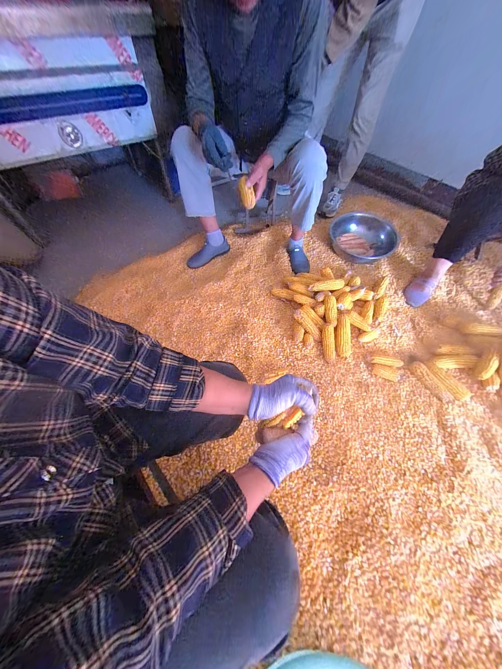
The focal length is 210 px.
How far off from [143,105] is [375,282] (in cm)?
163.7

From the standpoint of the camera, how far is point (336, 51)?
142.6cm

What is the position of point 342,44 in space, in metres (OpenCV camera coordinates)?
(0.578, -1.837, 1.345)

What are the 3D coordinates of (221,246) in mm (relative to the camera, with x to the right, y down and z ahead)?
(-176, -516, 1250)

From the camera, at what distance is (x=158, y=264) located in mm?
1213

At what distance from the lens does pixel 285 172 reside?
3.337ft

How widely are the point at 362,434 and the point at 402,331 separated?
0.493 meters

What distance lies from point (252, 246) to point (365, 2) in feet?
4.200

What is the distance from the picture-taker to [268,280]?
1112 mm

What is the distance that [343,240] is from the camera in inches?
50.16

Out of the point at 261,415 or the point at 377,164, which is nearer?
the point at 261,415

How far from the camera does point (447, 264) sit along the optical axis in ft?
3.068

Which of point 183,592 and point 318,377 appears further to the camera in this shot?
point 318,377

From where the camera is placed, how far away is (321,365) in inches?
32.55

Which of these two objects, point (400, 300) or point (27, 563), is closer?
point (27, 563)

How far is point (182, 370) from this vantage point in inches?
12.58

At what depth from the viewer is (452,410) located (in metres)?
0.715

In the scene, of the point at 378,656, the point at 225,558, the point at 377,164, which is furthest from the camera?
the point at 377,164

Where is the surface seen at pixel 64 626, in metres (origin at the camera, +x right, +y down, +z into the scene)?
(-0.127, 0.200, 0.145)

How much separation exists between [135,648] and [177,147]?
1469 millimetres

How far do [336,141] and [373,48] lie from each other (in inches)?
26.37

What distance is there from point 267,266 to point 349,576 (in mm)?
1182

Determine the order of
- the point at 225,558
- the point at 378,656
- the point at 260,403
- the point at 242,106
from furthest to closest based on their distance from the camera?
the point at 242,106 > the point at 378,656 > the point at 260,403 > the point at 225,558
